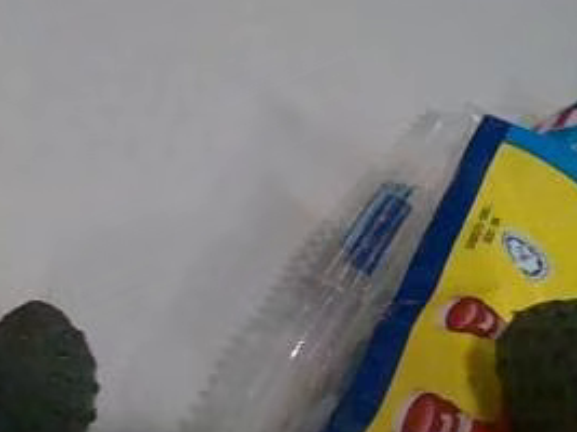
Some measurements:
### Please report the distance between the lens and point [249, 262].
about 15.0cm

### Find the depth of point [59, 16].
about 18.4cm

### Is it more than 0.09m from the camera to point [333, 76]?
yes

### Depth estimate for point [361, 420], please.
about 9.6cm

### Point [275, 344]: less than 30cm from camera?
yes

